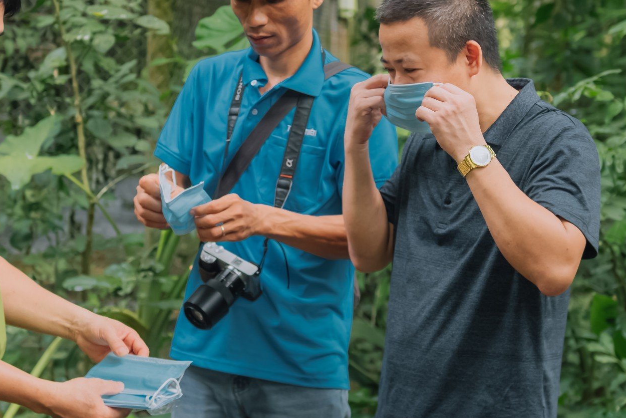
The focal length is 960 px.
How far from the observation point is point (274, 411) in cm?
256

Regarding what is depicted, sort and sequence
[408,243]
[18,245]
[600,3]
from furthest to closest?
[600,3]
[18,245]
[408,243]

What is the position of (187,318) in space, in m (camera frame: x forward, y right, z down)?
(2.53, -0.33, 0.28)

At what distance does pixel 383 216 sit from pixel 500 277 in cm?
40

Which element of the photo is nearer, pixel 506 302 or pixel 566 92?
pixel 506 302

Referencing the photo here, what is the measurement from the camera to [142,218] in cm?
265

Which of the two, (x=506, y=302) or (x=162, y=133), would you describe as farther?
(x=162, y=133)

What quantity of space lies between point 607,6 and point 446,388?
3.66 metres

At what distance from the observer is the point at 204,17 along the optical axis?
4.84 m

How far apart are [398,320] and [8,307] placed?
100 cm

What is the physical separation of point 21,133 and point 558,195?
101 inches

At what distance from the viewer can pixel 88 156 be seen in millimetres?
4151

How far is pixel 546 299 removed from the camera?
1.99 m

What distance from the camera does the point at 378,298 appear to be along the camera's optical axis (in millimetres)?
3728

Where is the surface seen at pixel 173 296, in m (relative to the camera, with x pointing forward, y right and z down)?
(3.50, -0.50, 0.31)

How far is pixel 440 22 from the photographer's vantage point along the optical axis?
2061 mm

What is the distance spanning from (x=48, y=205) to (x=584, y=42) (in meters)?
2.83

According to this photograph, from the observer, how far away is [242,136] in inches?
105

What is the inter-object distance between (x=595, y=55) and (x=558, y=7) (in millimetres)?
328

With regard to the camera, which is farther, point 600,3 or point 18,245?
point 600,3

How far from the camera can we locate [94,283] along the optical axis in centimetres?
330

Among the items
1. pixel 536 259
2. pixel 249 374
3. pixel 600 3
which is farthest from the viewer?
pixel 600 3

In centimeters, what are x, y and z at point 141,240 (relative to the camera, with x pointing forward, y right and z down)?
(389, -68, 12)
